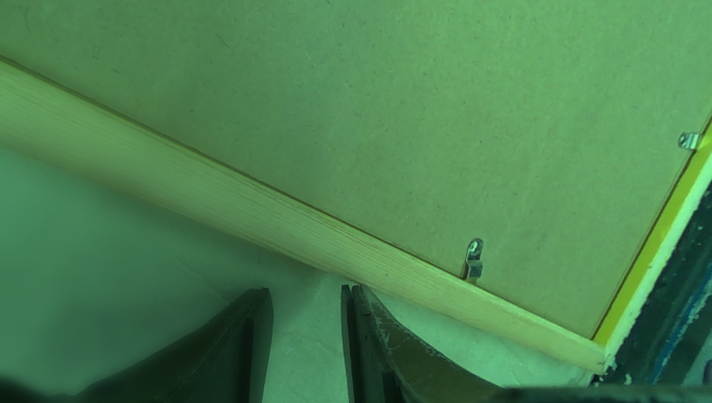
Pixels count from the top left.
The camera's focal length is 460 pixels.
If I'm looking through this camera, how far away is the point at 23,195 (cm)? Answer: Roughly 10.6 centimeters.
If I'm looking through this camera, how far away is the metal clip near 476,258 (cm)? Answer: Roughly 18.5 centimeters.
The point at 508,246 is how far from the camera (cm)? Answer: Roughly 19.4 centimeters.
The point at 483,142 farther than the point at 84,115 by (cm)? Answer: Roughly 6.8 centimeters.
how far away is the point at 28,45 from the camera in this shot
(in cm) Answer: Roughly 9.7 centimeters.
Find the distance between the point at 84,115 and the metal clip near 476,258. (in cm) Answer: Roughly 14.4 centimeters.
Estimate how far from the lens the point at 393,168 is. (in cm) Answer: Roughly 15.4 centimeters.
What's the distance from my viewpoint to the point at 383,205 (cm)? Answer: Roughly 15.6 centimeters.
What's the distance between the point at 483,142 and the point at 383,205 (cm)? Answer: Roughly 4.6 centimeters.
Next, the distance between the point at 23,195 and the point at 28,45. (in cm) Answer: Roughly 3.5 centimeters.
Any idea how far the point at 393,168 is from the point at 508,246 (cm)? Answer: Roughly 7.1 centimeters.
